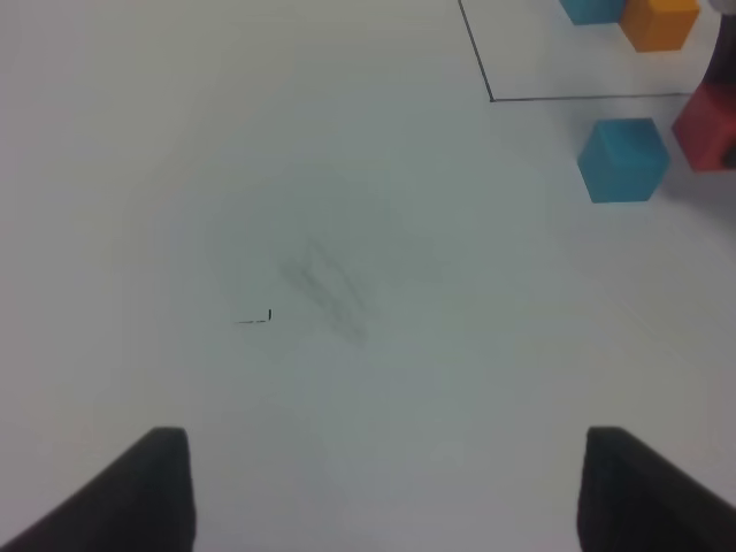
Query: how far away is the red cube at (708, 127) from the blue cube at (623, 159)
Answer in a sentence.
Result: distance from the blue cube at (623, 159) to the red cube at (708, 127) is roughly 5.0 centimetres
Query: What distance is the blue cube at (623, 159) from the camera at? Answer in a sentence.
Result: From the look of it, the blue cube at (623, 159) is 43.4 centimetres from the camera.
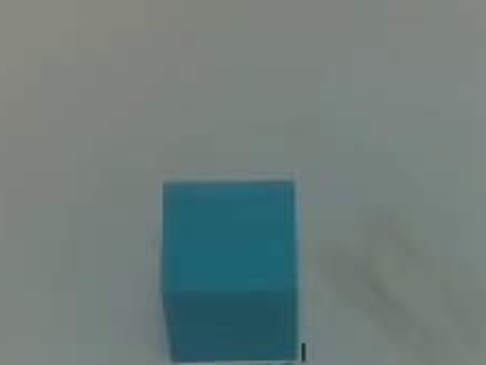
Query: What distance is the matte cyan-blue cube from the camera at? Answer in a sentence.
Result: From the look of it, the matte cyan-blue cube is 37.3 centimetres from the camera.
